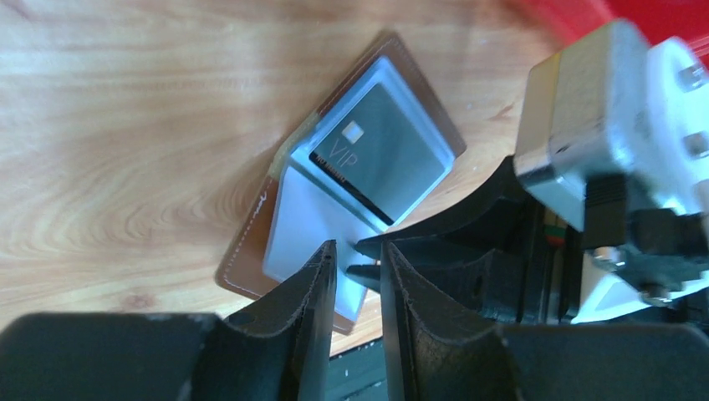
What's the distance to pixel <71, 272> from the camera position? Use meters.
0.170 m
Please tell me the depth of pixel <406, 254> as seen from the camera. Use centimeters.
19.8 cm
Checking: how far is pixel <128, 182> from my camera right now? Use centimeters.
16.2 cm
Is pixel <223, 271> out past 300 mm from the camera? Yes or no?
no
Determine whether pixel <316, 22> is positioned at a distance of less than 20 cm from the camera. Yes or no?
yes
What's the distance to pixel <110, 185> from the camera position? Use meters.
0.160 m
